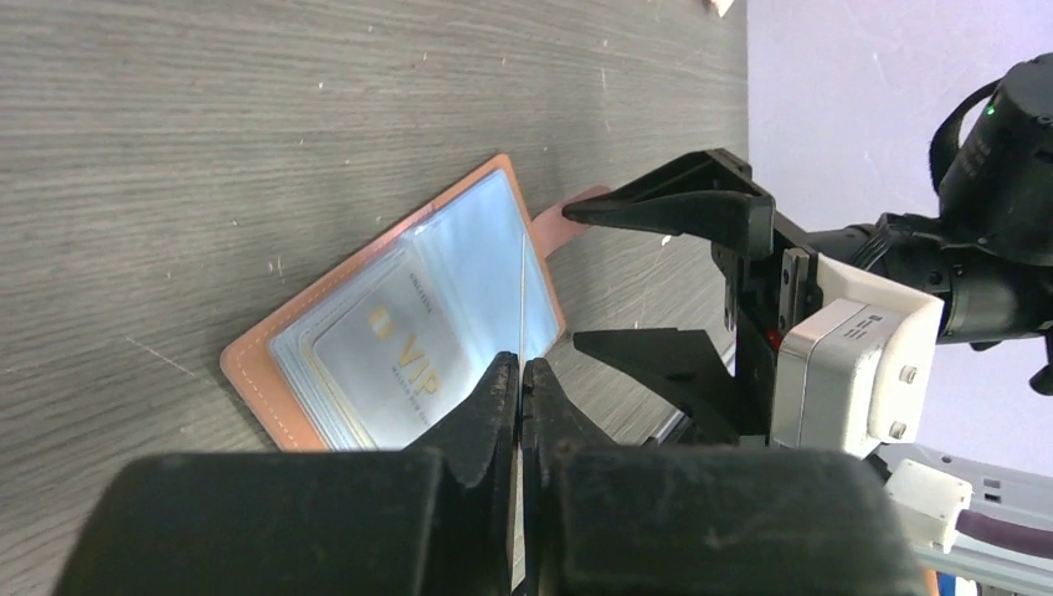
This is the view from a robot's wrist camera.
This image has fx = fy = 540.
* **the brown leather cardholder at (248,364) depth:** 6.2 in.
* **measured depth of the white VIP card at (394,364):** 7.6 in.
